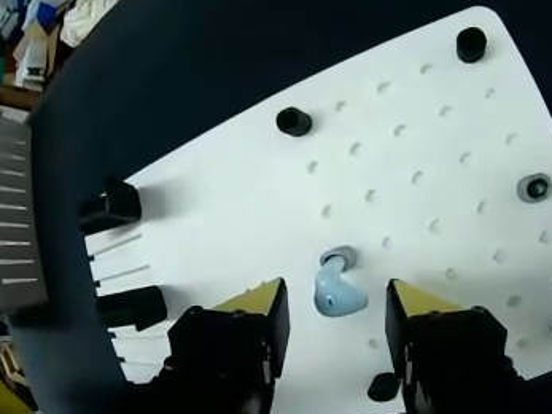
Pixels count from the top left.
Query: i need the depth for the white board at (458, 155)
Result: 11.2 cm
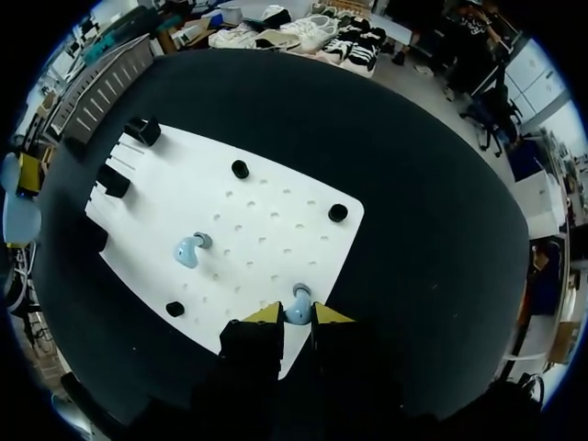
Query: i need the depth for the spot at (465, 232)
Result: 15.6 cm
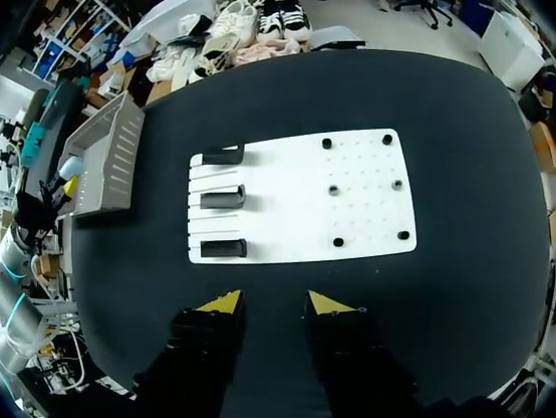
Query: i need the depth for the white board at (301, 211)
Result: 25.1 cm
